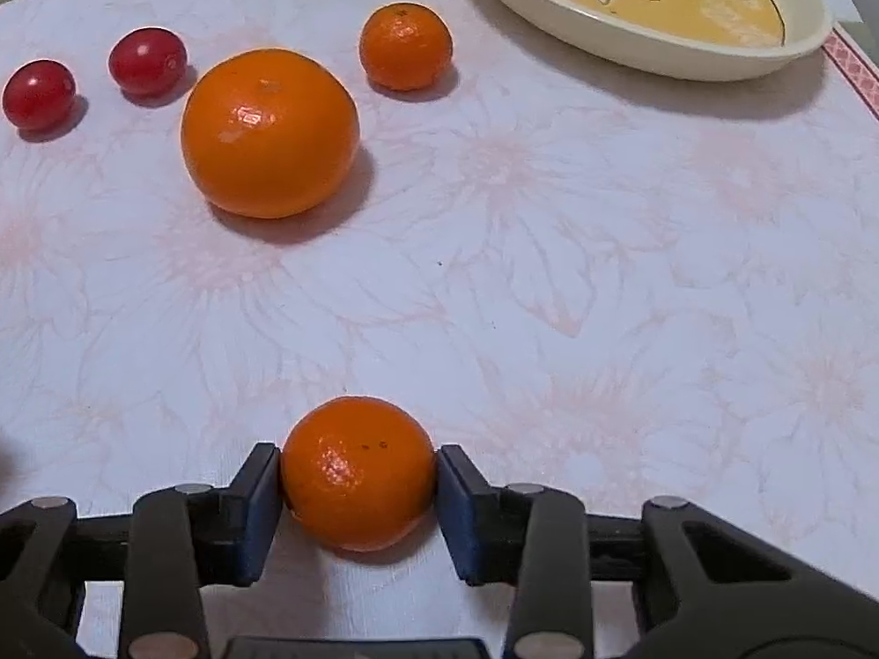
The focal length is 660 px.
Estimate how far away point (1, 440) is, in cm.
18.1
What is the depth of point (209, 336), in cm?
19.6
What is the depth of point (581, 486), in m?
0.17
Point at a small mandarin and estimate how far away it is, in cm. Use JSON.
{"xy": [358, 467], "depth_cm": 12.9}
